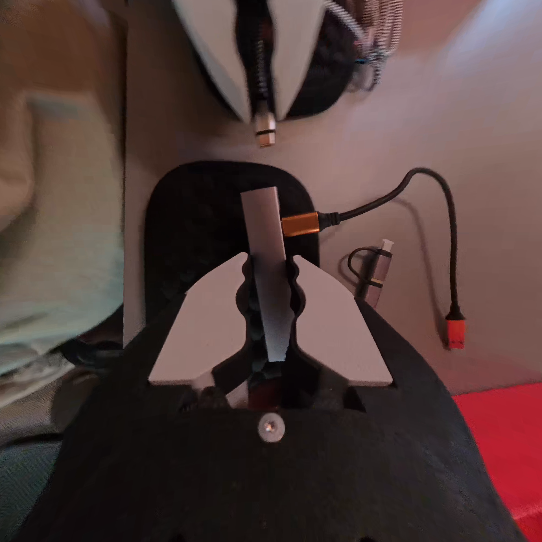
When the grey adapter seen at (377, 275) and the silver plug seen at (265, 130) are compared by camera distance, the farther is the grey adapter.
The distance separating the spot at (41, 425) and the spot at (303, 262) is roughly 117.3 centimeters.
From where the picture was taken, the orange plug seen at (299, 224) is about 13.1 centimeters away.
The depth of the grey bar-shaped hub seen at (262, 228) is 13.2 centimeters.
